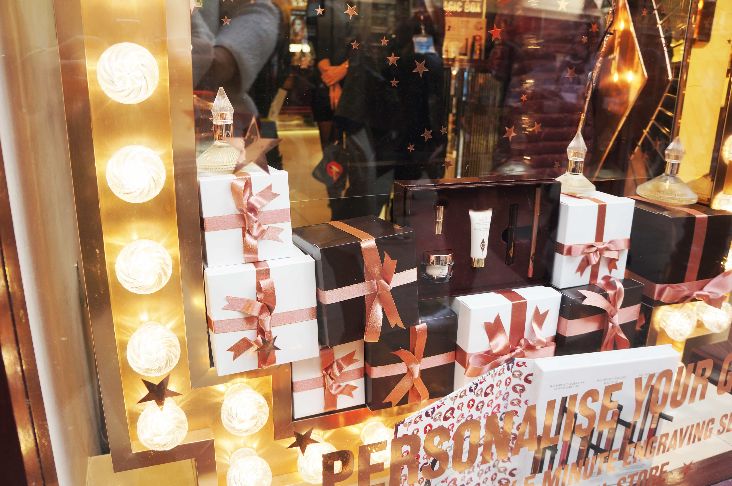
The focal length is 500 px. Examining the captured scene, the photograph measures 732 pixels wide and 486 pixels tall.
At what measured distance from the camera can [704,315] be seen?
1.06 m

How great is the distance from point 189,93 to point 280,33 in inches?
8.6

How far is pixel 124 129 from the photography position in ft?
2.15

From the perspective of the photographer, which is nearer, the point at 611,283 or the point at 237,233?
the point at 237,233

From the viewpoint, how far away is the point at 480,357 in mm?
827

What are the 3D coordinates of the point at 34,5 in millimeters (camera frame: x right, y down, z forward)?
(-424, -304, 639)

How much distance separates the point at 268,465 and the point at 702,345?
88 cm

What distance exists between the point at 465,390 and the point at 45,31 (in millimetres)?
748

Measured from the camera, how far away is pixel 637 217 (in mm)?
996

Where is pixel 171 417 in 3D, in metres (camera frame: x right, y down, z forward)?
(-0.29, 0.26, 0.74)

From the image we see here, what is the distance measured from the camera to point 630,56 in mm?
1017

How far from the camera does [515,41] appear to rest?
3.08ft

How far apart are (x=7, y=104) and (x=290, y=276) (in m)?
0.39

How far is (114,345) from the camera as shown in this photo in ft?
2.31

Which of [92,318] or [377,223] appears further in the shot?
[377,223]

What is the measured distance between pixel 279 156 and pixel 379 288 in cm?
29

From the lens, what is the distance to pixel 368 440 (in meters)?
0.85

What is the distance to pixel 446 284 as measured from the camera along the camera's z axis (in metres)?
0.89

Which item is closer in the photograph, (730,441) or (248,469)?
(248,469)

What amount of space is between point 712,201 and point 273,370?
3.30 ft

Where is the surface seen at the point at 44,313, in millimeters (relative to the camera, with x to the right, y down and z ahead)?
(-410, 90, 637)
